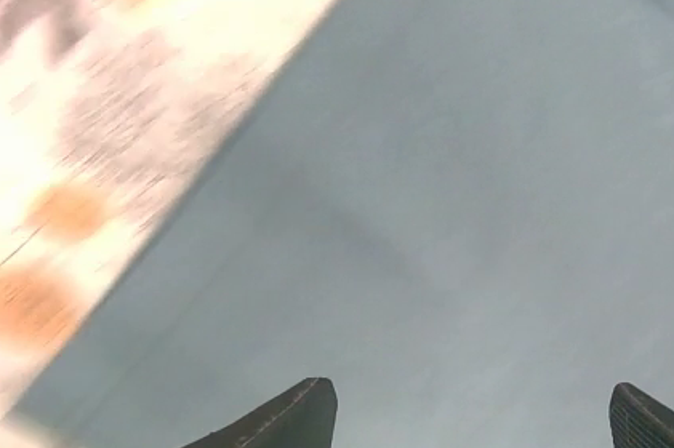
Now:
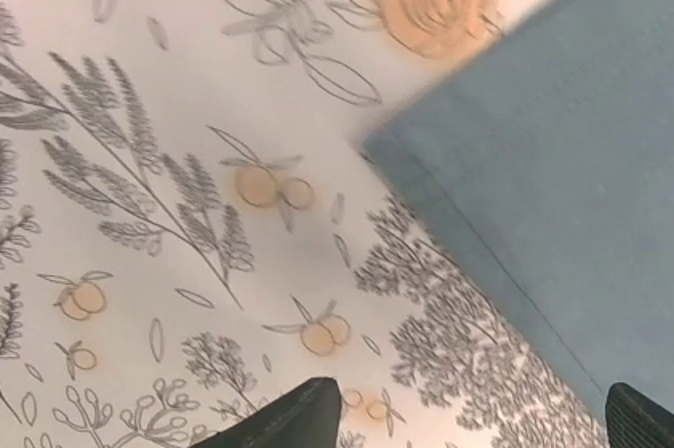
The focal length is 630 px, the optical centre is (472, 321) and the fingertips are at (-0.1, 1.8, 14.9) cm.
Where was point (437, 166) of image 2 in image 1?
[86, 395]
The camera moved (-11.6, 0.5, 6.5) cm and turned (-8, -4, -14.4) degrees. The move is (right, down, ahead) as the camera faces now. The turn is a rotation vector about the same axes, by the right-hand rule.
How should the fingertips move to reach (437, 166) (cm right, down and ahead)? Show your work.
In image 1: (86, 395)
Lens distortion: small
Without the rotation = (86, 395) rotated by (8, 4, 14.4) degrees = (147, 217)
Disparity in x = 147 - 437 = -290 px
Pixels from centre = 147 - 472 = -325 px
Depth = (focal length * move right - pixels from centre * move ahead) / disparity = (630 * (-11.6) - (-325) * 6.5) / (-290) = (-7308 - (-2112.5)) / (-290) = -5195.5 / (-290) = 17.9 cm
Right of the camera = (x - centre x) * depth / focal length = (437 - 472) * 17.9 / 630 = -1.0 cm
Down from the camera = (y - centre y) * depth / focal length = (166 - 321) * 17.9 / 630 = -4.4 cm
Offset = (right, down, depth) - fingertips = (-1.0, -4.4, 17.9) - (-0.1, 1.8, 14.9) = (-0.9, -6.2, 3.0) cm
Between the fingers? no
